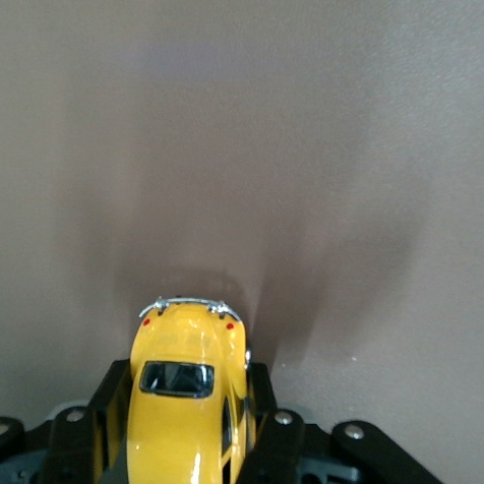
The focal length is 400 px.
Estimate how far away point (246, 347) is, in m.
0.155
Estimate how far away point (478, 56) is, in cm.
12.8
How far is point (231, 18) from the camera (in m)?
0.144
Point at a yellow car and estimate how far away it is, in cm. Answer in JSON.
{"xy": [189, 422], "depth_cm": 13.1}
